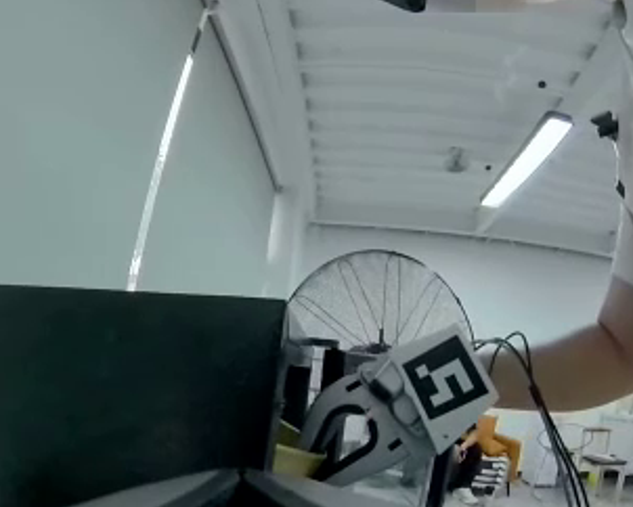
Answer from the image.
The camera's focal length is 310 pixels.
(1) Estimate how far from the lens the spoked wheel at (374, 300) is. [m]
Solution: 1.136 m
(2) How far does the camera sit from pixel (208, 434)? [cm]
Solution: 13.9 cm
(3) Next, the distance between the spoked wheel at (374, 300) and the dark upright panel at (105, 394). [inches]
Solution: 41.2 in
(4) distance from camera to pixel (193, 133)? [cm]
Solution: 130.0 cm
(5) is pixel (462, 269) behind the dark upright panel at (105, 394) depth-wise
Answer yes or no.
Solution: yes
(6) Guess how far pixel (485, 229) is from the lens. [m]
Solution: 3.674 m
